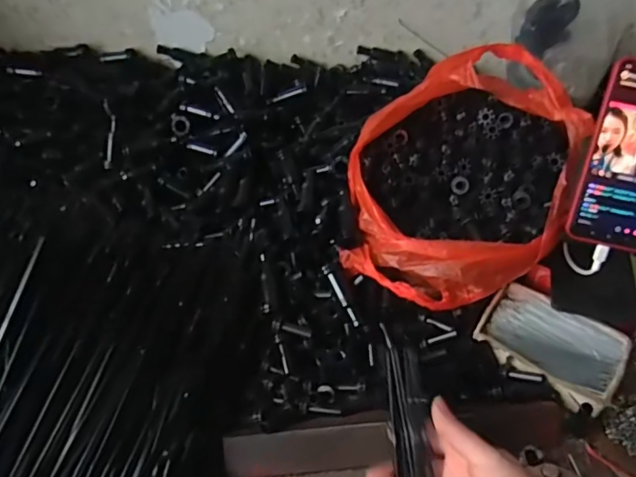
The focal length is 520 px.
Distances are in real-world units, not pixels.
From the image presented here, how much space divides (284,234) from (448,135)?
0.694 feet

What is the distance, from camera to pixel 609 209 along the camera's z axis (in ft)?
1.487

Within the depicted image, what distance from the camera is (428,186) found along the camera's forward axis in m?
0.547

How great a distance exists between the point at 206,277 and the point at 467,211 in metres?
0.269

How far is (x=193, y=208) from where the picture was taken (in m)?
0.617

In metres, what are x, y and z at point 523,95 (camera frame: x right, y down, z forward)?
(0.211, -0.146, 0.516)

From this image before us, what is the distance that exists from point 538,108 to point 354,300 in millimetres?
263

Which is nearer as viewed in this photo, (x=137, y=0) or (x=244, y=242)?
(x=244, y=242)

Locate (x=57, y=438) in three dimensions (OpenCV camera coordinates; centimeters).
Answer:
(-19.3, 15.0, 40.4)

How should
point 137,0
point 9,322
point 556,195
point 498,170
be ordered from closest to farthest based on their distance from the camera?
point 9,322 → point 556,195 → point 498,170 → point 137,0

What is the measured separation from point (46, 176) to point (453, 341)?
1.676 ft

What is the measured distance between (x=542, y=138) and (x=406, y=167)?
146 mm

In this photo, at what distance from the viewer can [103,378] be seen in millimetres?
432

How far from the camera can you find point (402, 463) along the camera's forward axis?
0.395 metres

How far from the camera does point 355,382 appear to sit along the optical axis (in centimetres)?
47.9

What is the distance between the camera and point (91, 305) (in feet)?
1.493

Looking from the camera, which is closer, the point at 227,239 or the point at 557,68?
the point at 227,239

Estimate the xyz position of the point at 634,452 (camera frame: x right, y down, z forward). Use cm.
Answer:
(26.7, 18.1, 41.9)

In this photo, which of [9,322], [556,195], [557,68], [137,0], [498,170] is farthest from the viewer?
[137,0]

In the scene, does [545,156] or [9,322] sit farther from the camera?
[545,156]

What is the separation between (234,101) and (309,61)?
143 mm

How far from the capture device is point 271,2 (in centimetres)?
71.7

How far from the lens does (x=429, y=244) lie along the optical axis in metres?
0.483
